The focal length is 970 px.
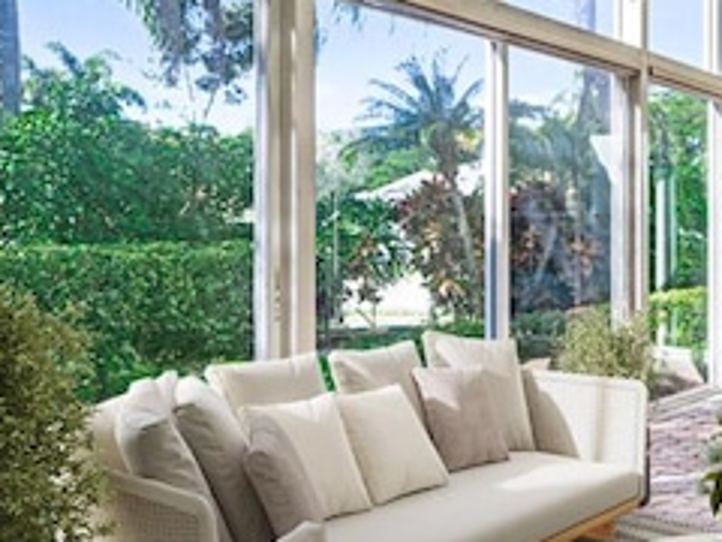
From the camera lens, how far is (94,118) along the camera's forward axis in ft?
12.6

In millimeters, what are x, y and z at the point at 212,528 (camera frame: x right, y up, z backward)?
(-401, -713, -2803)

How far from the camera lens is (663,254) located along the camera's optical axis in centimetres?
697

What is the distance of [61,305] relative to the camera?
12.3 ft

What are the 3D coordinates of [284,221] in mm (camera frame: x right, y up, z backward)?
(-324, 226, -4378)

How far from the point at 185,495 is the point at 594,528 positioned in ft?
6.33

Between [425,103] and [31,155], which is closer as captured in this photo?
[31,155]

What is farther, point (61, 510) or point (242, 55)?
point (242, 55)

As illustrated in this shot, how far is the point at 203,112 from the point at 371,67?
100cm

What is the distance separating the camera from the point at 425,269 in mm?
5168

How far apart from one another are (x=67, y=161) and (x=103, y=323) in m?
0.63

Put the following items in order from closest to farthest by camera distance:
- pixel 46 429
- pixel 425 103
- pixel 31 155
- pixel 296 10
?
1. pixel 46 429
2. pixel 31 155
3. pixel 296 10
4. pixel 425 103

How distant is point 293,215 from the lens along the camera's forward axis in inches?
172

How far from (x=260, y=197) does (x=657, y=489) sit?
252cm

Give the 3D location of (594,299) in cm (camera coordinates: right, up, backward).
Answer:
(155, -18, -626)

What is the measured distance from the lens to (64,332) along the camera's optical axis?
2.79 m

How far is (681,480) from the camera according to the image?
5099 millimetres

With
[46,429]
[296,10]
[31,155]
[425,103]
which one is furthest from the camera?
[425,103]

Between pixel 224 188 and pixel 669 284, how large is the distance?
13.2 feet

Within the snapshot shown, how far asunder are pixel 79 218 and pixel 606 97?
3.79 metres

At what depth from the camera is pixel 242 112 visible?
4.33 m

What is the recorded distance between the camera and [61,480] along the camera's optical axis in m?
2.83

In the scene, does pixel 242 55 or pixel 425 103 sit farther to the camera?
pixel 425 103
